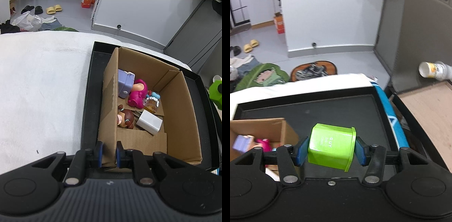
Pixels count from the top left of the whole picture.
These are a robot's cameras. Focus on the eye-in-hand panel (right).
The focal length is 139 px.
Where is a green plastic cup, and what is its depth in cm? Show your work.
Position in the image: (331, 148)
Endpoints: (309, 142), (353, 150)
Size in pixels = √((353 - 309)² + (150 - 142)²) = 45 px
Physical size ≈ 4.4 cm
Depth = focal length · physical size / size in pixels = 139 · 4.4 / 45 = 13.6 cm
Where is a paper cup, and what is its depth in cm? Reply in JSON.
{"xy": [434, 71], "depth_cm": 42.7}
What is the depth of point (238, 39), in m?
1.710
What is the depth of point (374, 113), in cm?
36.0
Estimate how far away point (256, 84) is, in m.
1.093
